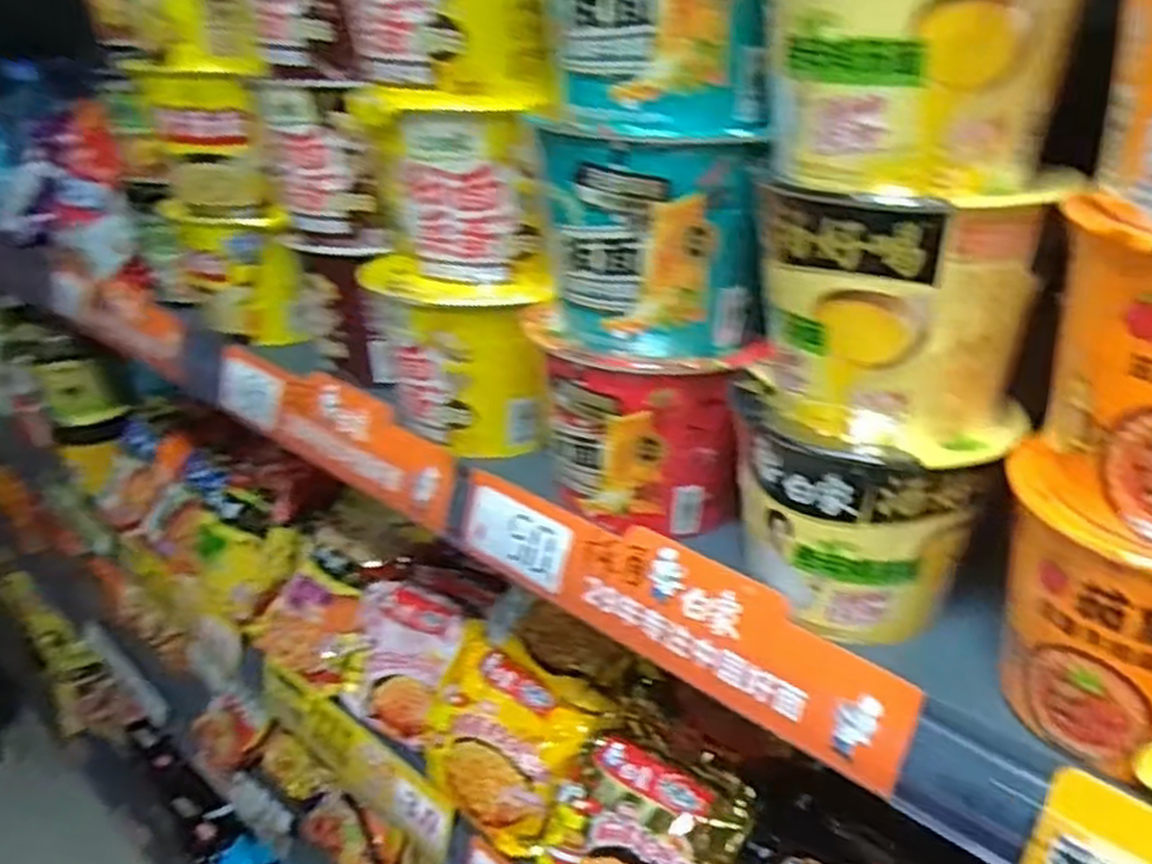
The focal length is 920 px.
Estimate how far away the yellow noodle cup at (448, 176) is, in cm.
56.0
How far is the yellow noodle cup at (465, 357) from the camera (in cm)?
59.7
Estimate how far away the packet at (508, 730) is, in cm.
75.2
